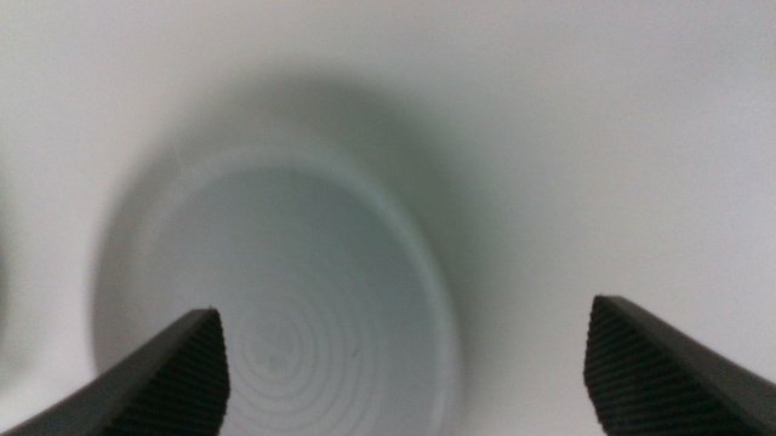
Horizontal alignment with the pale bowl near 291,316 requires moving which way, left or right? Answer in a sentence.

With the gripper as reference, the pale bowl near 291,316 sits to the left.

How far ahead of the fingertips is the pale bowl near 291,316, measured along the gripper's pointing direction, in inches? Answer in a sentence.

Only counting the approach direction, the pale bowl near 291,316 is forward of the fingertip plane by 4.1 in.

